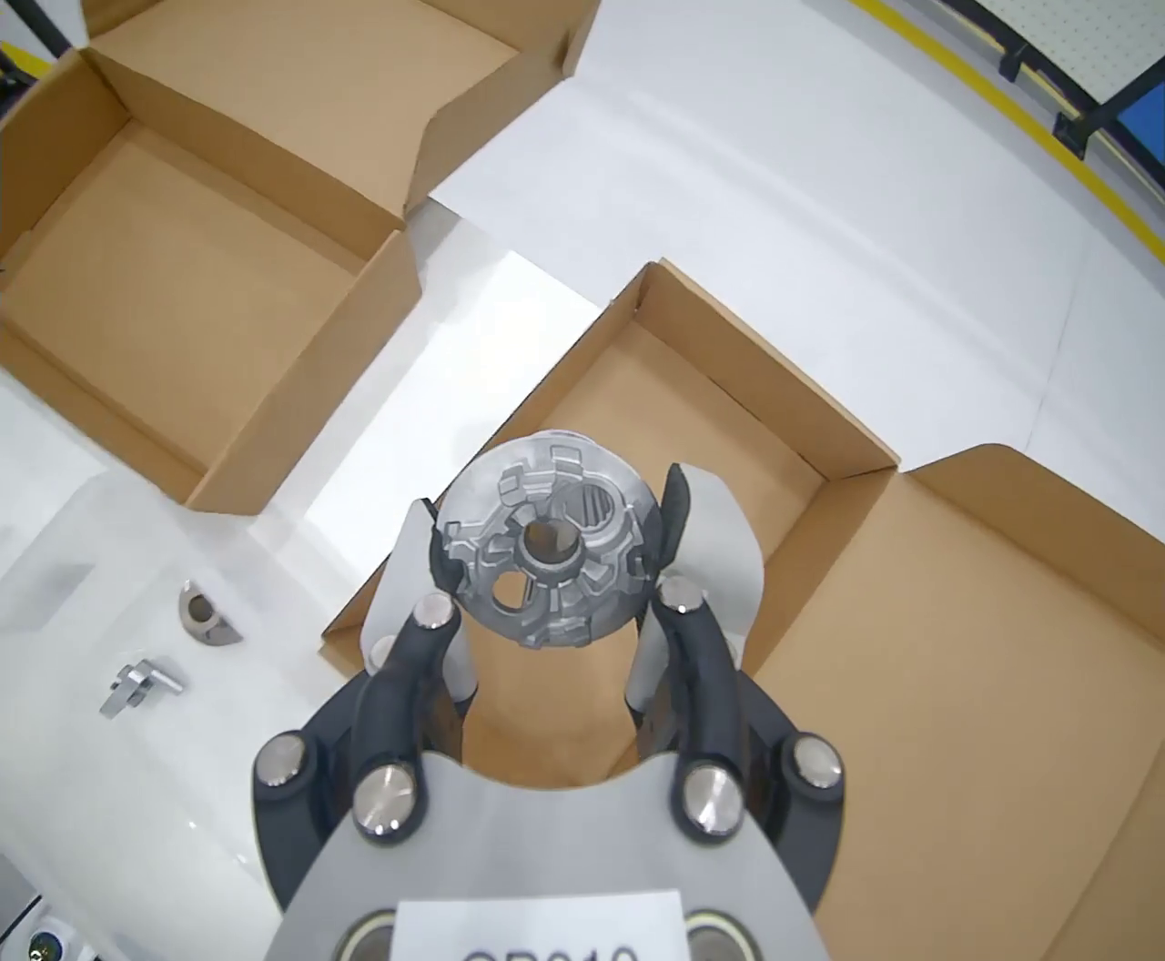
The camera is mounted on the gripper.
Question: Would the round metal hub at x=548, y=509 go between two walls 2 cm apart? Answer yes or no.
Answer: no

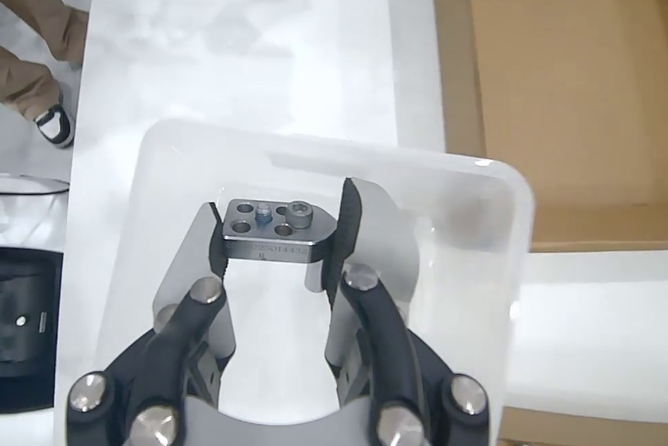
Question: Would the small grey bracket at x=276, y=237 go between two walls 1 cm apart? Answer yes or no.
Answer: no

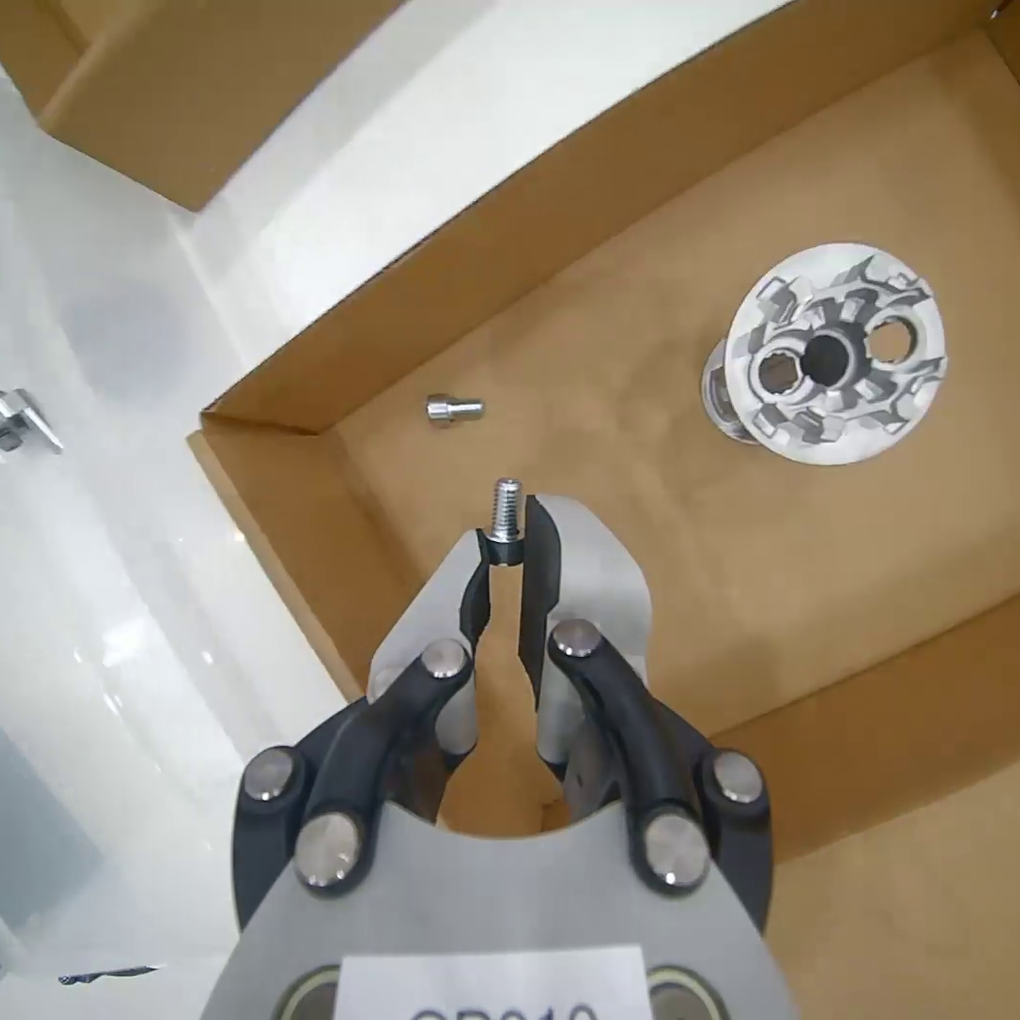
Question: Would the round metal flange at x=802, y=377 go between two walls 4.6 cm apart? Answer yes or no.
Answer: no

